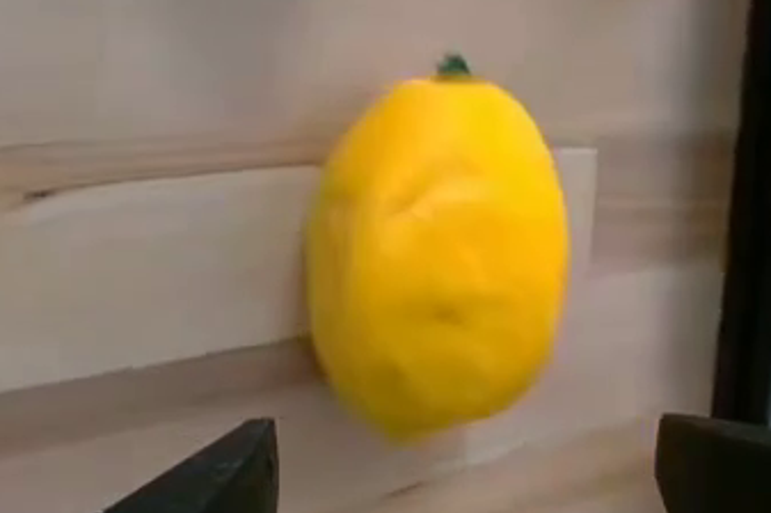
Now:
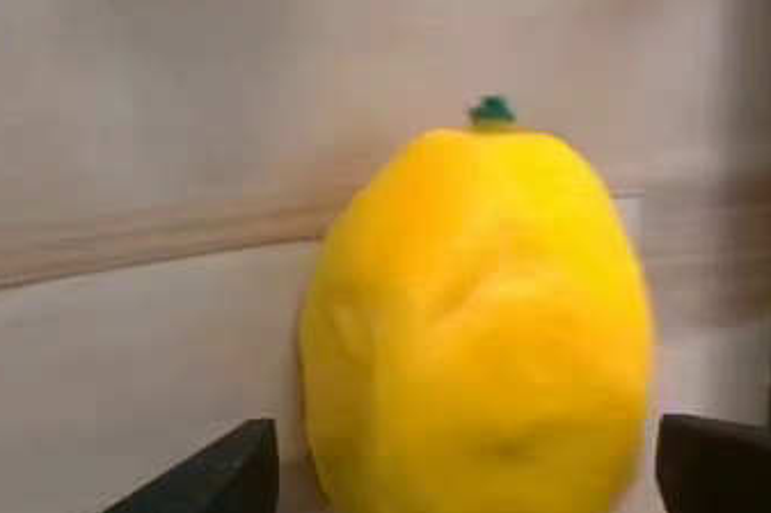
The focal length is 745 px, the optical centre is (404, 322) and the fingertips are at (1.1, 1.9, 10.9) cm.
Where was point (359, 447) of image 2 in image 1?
[337, 310]
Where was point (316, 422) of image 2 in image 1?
[314, 300]
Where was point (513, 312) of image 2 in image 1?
[453, 213]
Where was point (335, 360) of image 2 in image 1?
[326, 252]
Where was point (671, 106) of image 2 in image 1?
[634, 77]
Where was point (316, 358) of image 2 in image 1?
[315, 252]
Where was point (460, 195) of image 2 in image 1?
[419, 128]
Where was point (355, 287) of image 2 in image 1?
[339, 195]
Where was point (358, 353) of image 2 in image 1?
[339, 244]
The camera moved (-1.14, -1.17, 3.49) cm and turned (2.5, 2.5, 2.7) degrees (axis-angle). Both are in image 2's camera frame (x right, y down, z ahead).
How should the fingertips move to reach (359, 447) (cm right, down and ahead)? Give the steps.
Same point in image 1: (337, 310)
Lens distortion: small
With the camera's turn undone = (337, 310) rotated by (-2.5, -2.5, -2.7) degrees = (304, 346)
Disparity in y = 346 − 447 = -101 px
Pixels from centre = 346 − 322 = 24 px
Depth = (focal length × move down − pixels from centre × move ahead) ÷ disparity = (745 × (-1.17) − 24 × 3.49) ÷ (-101) = (-871.65 − 83.76) ÷ (-101) = -955.41 ÷ (-101) = 9.5 cm
Right of the camera = (x − centre x) × depth ÷ focal length = (359 − 404) × 9.5 ÷ 745 = -0.6 cm
Down from the camera = (y − centre y) × depth ÷ focal length = (447 − 322) × 9.5 ÷ 745 = 1.6 cm
From the fingertips = (right, down, depth) − fingertips = (-0.6, 1.6, 9.5) − (1.1, 1.9, 10.9) = (-1.7, -0.3, -1.4) cm
Between the fingers? yes
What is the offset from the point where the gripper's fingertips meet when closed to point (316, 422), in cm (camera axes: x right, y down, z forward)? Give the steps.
Same point in image 1: (314, 300)
Lens distortion: small
With the camera's turn undone = (314, 300) rotated by (-2.5, -2.5, -2.7) degrees = (281, 338)
Disparity in y = 338 − 422 = -84 px
Pixels from centre = 338 − 322 = 16 px
Depth = (focal length × move down − pixels from centre × move ahead) ÷ disparity = (745 × (-1.17) − 16 × 3.49) ÷ (-84) = (-871.65 − 55.84) ÷ (-84) = -927.49 ÷ (-84) = 11.0 cm
Right of the camera = (x − centre x) × depth ÷ focal length = (316 − 404) × 11.0 ÷ 745 = -1.3 cm
Down from the camera = (y − centre y) × depth ÷ focal length = (422 − 322) × 11.0 ÷ 745 = 1.5 cm
From the fingertips = (right, down, depth) − fingertips = (-1.3, 1.5, 11.0) − (1.1, 1.9, 10.9) = (-2.4, -0.4, 0.1) cm
Between the fingers? maybe
